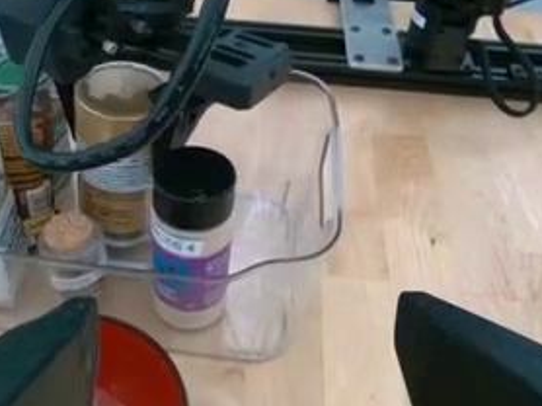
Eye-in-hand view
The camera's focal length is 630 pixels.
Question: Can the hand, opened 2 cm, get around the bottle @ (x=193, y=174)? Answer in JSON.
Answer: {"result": false}

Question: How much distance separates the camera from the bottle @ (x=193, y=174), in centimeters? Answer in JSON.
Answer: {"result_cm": 33.1}

